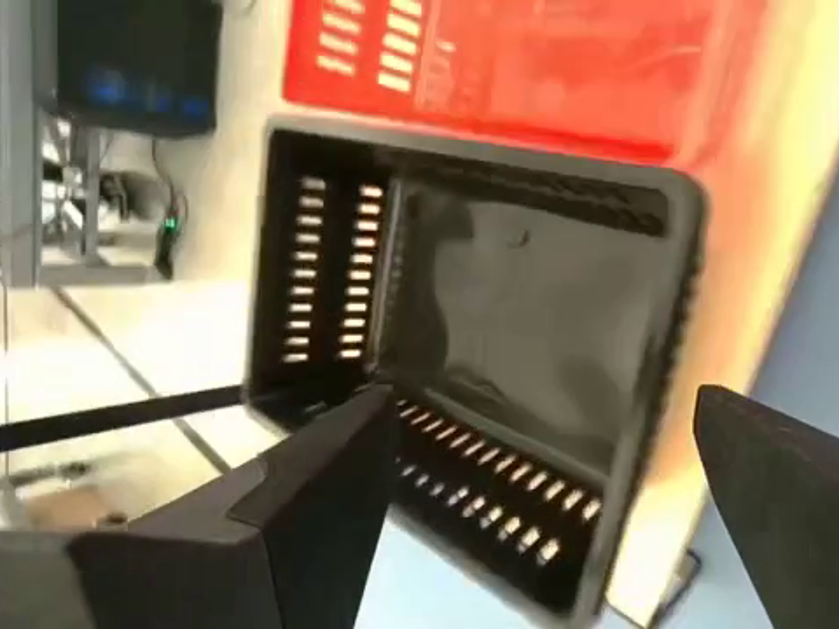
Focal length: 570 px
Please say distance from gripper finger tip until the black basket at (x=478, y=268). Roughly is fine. 139 millimetres
